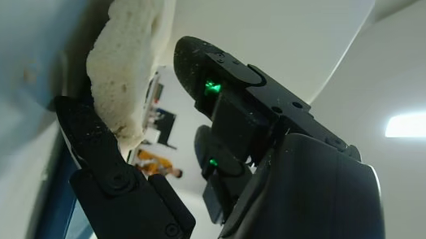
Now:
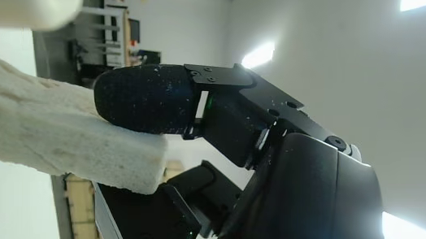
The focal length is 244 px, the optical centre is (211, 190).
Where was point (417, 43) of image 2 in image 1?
[397, 168]
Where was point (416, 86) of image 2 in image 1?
[394, 202]
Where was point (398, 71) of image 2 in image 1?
[379, 186]
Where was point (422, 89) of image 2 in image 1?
[398, 205]
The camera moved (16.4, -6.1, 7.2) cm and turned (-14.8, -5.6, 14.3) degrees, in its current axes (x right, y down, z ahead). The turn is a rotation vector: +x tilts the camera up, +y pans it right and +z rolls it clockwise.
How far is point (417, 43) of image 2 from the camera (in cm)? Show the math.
In image 1: (397, 168)
Lens distortion: too large to triangulate
Depth by eye ≈ 163.4 cm
